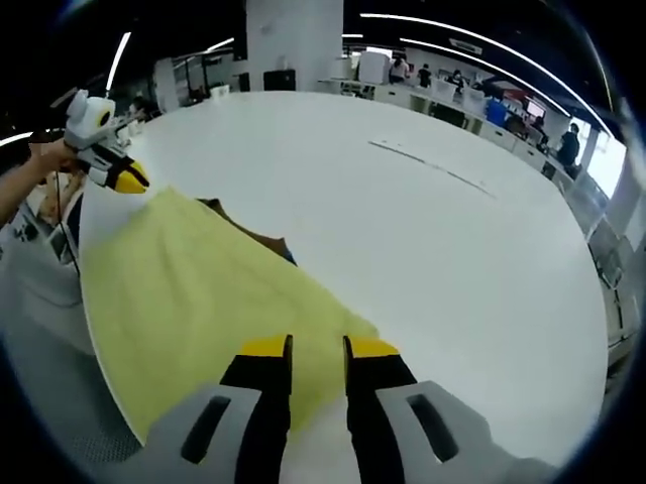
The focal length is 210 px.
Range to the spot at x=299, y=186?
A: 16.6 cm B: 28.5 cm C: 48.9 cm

B

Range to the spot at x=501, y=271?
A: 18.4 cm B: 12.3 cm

A

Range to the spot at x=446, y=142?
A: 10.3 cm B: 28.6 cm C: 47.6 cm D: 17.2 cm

C

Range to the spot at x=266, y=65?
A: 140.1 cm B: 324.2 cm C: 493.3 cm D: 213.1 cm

D

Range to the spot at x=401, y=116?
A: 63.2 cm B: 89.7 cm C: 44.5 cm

A

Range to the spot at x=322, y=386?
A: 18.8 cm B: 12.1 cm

B

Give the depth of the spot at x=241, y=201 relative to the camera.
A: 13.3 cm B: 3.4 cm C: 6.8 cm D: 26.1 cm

D

